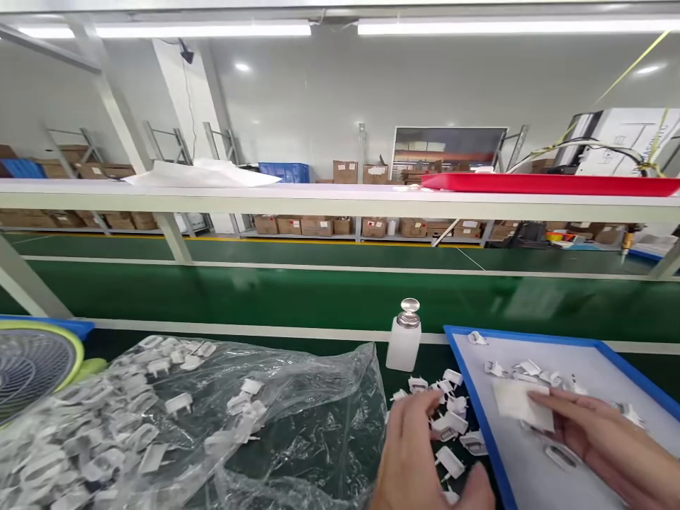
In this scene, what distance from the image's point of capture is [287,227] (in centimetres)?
350.7

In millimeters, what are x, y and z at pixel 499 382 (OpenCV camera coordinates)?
(215, 227, 283)

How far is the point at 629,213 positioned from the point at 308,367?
26.78 inches

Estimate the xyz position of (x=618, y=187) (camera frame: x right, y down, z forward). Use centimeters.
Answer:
(48.3, -15.6, 34.4)

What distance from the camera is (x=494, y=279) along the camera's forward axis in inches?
54.94

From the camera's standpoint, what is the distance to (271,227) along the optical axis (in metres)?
3.57

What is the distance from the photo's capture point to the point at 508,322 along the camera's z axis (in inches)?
53.59

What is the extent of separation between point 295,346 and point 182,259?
2.509 ft

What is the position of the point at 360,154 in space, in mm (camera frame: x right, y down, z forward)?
(267, -1659, 2738)

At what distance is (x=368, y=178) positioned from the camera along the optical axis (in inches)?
111.49

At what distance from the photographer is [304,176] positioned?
3.05m

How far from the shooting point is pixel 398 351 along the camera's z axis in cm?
43.2

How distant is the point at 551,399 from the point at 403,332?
21.2cm

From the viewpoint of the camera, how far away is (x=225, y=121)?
301.6 centimetres

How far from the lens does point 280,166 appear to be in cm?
283.9
